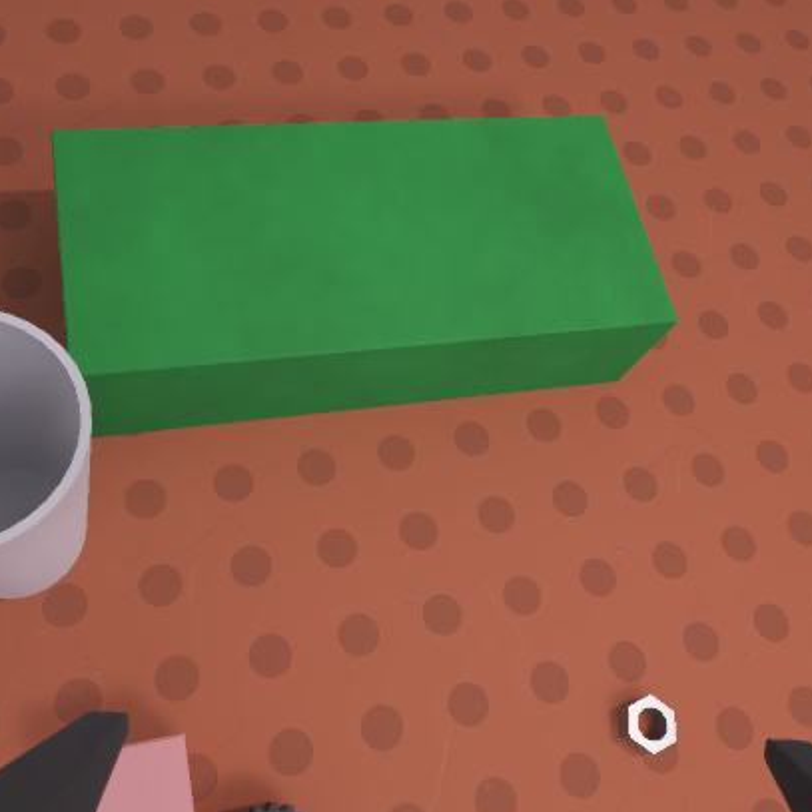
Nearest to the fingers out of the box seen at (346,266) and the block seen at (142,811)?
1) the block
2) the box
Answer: 1
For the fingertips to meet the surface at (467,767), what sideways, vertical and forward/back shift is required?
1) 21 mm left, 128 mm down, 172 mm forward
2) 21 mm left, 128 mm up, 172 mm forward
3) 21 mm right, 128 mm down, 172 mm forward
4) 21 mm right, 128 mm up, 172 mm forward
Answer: 3
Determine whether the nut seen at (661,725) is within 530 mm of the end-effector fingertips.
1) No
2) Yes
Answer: 2
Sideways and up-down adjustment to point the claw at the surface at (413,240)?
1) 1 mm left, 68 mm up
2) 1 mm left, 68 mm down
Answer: 1
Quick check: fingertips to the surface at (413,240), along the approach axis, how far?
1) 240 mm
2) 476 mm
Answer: 1
